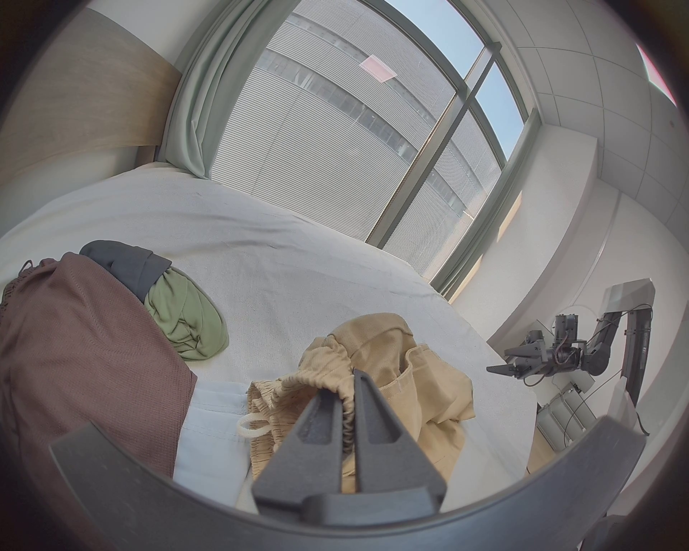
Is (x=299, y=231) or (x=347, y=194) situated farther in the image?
(x=347, y=194)

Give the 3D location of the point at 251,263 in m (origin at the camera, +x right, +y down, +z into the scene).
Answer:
(-0.217, -0.030, 0.412)

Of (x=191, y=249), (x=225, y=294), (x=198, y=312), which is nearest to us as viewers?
(x=198, y=312)

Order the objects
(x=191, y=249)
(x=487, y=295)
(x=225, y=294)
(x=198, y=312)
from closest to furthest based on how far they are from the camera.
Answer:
(x=198, y=312) → (x=225, y=294) → (x=191, y=249) → (x=487, y=295)

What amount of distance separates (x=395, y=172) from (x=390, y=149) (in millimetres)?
186

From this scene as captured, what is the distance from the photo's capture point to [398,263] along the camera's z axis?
4.674 ft

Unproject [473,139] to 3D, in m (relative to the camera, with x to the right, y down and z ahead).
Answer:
(1.235, -1.311, 1.301)

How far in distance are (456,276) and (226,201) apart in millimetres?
2171

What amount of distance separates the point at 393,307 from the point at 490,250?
6.153ft

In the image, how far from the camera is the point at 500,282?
5.248 ft

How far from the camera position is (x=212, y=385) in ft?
0.557

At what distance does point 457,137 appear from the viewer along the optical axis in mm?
1230

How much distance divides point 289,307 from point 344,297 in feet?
0.627

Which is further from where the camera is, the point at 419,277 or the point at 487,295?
the point at 487,295

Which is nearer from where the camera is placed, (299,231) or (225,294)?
(225,294)

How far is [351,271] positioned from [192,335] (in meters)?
0.580

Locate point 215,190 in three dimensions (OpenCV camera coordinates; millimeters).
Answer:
(-584, -387, 696)

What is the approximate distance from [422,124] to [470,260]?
1.472m

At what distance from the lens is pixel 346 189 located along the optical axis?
1277 mm

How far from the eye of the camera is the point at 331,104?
90.3 cm

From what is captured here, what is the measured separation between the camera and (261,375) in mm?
218

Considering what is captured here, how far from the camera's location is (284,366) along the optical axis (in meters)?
0.247

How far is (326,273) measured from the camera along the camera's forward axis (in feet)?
1.932
